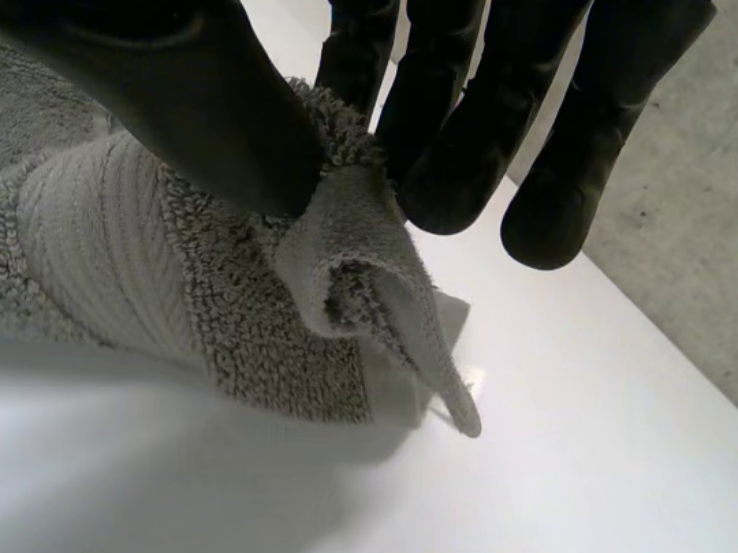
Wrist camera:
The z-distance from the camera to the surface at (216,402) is 22.0 centimeters.
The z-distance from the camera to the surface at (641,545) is 30.2 centimeters.
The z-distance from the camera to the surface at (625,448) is 36.6 centimeters.
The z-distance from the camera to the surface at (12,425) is 17.8 centimeters.
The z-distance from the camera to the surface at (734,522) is 38.9 centimeters.
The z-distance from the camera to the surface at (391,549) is 21.3 centimeters.
